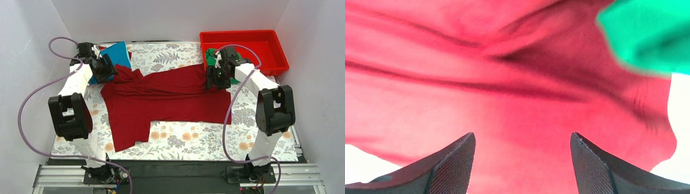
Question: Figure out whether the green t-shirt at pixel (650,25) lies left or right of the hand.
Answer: right

